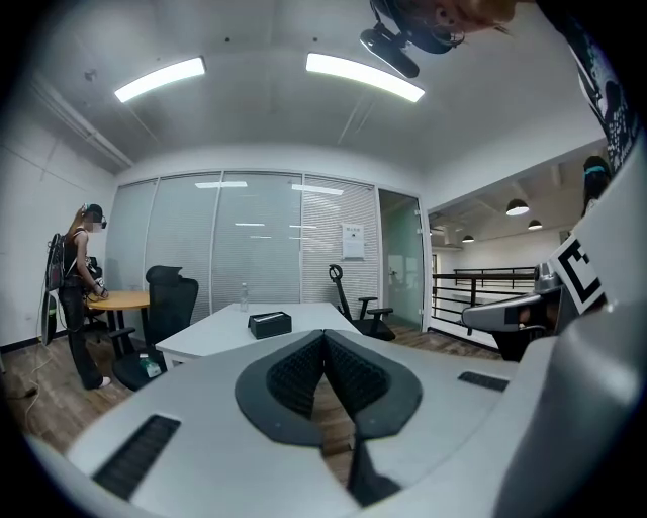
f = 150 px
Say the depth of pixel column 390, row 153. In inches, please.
90.0 in
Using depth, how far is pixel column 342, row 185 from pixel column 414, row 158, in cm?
185.5 cm
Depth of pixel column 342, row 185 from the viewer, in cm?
204.4 cm
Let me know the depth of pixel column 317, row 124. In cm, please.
202.8 cm
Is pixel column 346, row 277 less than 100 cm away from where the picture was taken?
No
